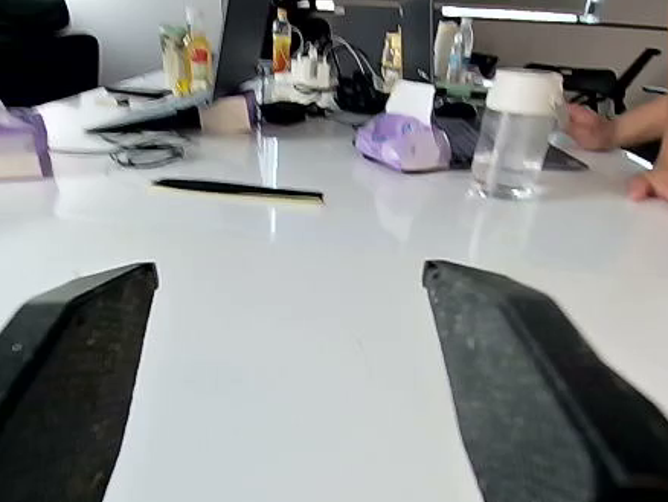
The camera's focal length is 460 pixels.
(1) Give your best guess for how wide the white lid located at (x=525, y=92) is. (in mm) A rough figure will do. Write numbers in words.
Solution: Fifty millimetres
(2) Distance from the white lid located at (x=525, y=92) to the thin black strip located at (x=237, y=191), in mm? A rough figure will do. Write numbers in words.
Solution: Three hundred sixty-three millimetres
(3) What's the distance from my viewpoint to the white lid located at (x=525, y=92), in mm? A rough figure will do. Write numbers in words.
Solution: Five hundred forty-five millimetres
